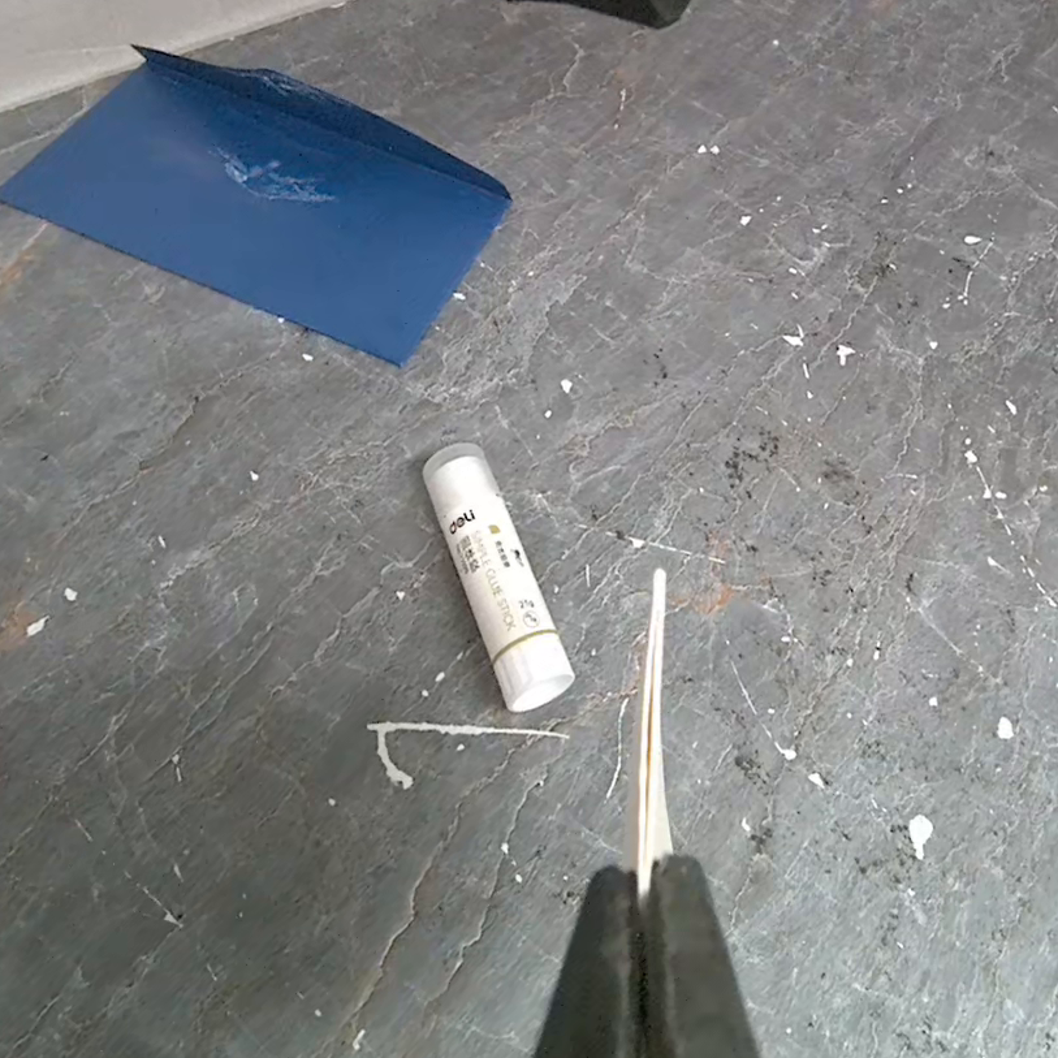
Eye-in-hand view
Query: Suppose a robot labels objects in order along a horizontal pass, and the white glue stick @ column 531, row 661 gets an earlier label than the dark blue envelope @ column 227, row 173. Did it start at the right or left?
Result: right
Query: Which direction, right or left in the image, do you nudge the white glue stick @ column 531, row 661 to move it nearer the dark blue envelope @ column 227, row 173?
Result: left
